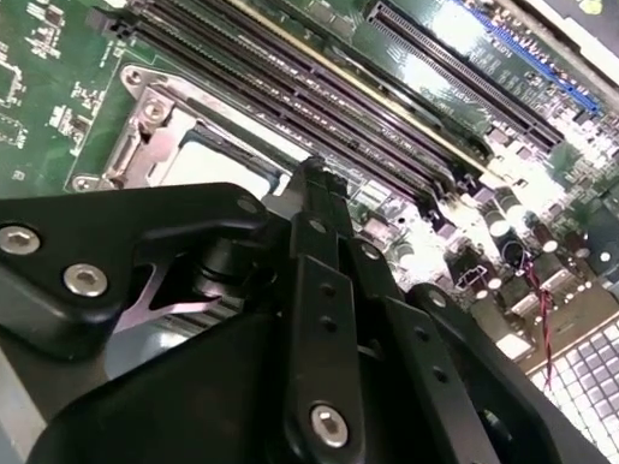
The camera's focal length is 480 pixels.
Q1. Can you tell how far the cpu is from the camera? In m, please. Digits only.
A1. 0.185

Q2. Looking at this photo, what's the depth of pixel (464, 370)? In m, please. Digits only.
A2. 0.104

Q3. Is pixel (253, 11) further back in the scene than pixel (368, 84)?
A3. No

